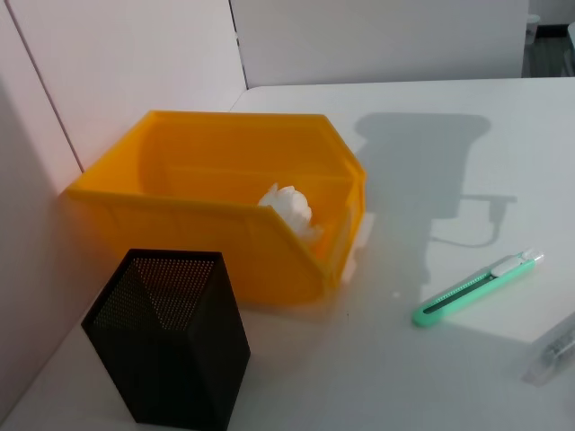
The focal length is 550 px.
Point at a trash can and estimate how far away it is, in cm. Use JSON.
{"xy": [179, 216], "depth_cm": 42.1}
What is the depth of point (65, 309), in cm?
47.8
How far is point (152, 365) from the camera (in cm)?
34.4
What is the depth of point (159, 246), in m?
0.457
